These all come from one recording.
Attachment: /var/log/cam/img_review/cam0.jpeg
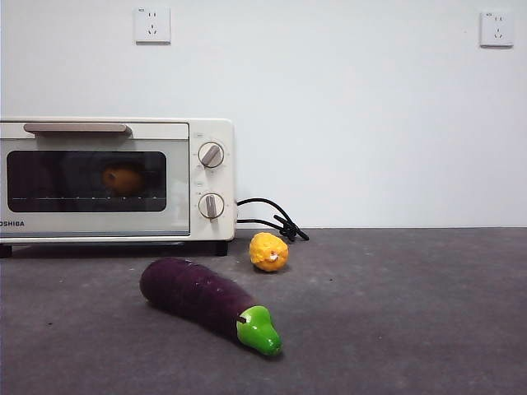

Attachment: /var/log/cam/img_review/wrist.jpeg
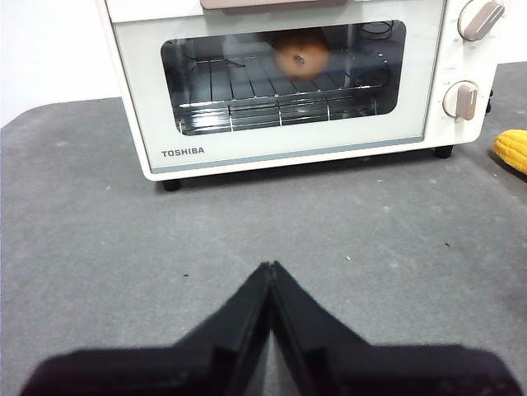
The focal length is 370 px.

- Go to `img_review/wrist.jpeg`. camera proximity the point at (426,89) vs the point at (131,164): The point at (426,89)
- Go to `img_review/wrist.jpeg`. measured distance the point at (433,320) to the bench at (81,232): 0.31 meters
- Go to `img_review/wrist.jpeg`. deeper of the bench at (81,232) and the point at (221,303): The bench at (81,232)
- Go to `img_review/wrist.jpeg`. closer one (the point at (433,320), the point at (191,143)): The point at (433,320)
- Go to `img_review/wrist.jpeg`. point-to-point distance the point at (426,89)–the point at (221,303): 0.28 meters
